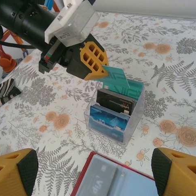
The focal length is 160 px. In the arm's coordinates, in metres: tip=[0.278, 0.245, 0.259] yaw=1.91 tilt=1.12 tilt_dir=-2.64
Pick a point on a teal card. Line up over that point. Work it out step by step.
Teal card: pixel (117, 78)
Going straight down, the gripper lands at: (141, 195)
Offset right in the picture ≈ 0.003 m
Offset up in the picture ≈ 0.167 m
Picture right, in the arm's axes = (cos(yaw), sin(yaw)) = (cos(1.91), sin(1.91)) = (-0.333, 0.943)
Picture up, in the arm's axes = (-sin(yaw), cos(yaw)) = (-0.943, -0.333)
Move = offset right × picture right + offset up × picture up = 0.003 × (-0.333, 0.943) + 0.167 × (-0.943, -0.333) = (-0.158, -0.053) m
Goal = tip + move = (0.278, 0.245) + (-0.158, -0.053) = (0.120, 0.192) m
Distance to move = √((-0.158)² + (-0.053)²) = 0.167 m
Lined up already (within 0.02 m)? 0.167 ≥ 0.02, so no
